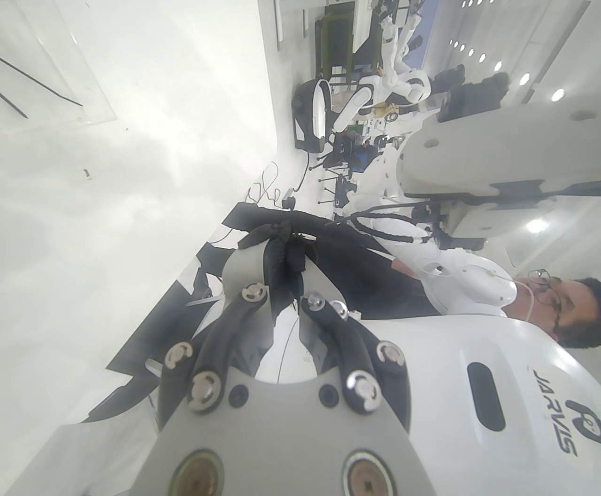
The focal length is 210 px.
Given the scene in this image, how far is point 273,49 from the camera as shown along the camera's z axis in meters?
1.763

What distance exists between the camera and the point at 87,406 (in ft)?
1.838

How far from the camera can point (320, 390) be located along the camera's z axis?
2.44 inches

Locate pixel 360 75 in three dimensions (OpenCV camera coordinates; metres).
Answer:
(0.933, -2.216, 2.723)

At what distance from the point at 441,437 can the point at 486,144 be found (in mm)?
325

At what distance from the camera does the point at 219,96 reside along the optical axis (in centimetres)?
41.2

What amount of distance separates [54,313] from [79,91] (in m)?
0.246

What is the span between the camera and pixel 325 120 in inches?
95.77

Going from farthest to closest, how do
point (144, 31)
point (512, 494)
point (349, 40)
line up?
point (349, 40) > point (144, 31) > point (512, 494)

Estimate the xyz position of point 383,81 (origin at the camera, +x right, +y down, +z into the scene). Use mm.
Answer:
(855, -1490, 1889)

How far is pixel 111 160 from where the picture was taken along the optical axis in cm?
26.3

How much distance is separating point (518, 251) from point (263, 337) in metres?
5.565

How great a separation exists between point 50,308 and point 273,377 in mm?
289

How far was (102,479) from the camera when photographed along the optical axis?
0.951 meters

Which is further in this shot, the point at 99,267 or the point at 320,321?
the point at 99,267

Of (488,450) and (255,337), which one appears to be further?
(488,450)

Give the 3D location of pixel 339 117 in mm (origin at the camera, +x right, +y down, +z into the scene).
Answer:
(591, -1506, 2442)

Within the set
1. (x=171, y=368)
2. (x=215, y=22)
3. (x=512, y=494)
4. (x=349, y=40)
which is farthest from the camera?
(x=349, y=40)

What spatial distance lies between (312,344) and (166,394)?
0.054 metres

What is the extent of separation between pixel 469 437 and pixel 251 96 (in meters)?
0.703

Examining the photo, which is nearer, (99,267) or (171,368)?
(171,368)

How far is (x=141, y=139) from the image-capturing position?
291 mm

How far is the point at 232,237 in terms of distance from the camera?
1657mm
